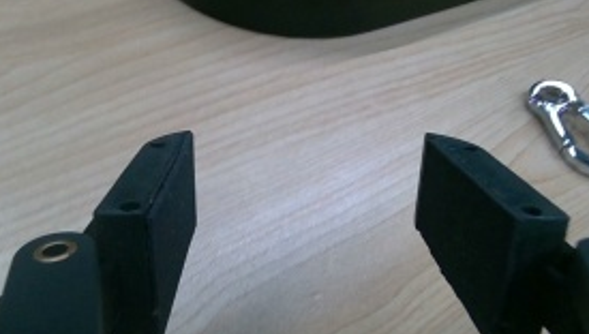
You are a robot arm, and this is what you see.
Operator: Estimate the camera's range to the spot at pixel [54, 270]. Measure in centimetres. Leave out the unit.
Robot: 6.1
Operator: Estimate the camera's range to the spot at pixel [24, 187]. Measure in centimetres. Leave out the unit.
Robot: 14.2
Operator: Estimate the camera's range to the silver snap clasp at [581, 129]. Measure in centimetres. Leave out the unit.
Robot: 19.8
Operator: Estimate the camera's range to the spot at pixel [337, 324]. Measure in centimetres. Leave out the unit.
Robot: 13.3
Operator: Estimate the camera's range to the spot at pixel [285, 262]. Measure in centimetres. Leave out the unit.
Robot: 14.2
Operator: Estimate the camera's range to the spot at pixel [157, 313]. Measure in centimetres. Leave out the unit.
Robot: 7.4
Operator: Depth to the spot at pixel [165, 178], please. Measure in centimetres. Leave out the unit.
Robot: 8.1
